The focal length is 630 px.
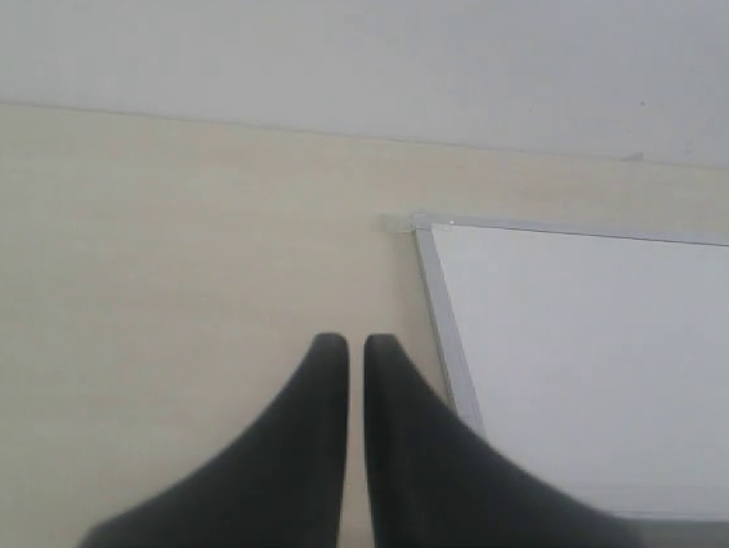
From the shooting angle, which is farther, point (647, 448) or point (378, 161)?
point (378, 161)

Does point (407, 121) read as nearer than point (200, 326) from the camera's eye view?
No

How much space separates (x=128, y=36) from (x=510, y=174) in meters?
0.400

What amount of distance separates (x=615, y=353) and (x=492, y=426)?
115 mm

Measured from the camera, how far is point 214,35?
60.5 cm

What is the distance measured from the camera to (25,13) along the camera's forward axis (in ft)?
1.930

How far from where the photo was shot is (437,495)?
6.5cm

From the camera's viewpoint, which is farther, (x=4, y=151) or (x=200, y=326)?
(x=4, y=151)

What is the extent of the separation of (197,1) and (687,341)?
0.505m

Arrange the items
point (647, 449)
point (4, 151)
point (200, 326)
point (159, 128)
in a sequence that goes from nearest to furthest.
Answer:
point (647, 449), point (200, 326), point (4, 151), point (159, 128)

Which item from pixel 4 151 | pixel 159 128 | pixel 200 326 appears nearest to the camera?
pixel 200 326

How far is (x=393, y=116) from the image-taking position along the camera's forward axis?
66.7 centimetres

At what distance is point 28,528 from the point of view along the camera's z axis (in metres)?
0.293

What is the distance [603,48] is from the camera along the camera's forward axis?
63.8 centimetres

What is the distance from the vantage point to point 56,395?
35.2 centimetres

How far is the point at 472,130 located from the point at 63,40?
42.1cm

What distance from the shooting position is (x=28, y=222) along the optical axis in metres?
0.466

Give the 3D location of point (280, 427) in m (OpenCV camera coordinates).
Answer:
(-0.011, 0.019, 0.083)

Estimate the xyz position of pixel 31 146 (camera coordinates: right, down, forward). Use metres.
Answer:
(-0.294, -0.113, 0.558)

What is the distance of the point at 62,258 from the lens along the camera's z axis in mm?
439

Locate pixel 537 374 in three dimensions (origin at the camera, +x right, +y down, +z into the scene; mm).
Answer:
(105, 61, 392)

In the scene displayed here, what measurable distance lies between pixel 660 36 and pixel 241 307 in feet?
1.656

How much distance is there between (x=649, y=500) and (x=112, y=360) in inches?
11.77
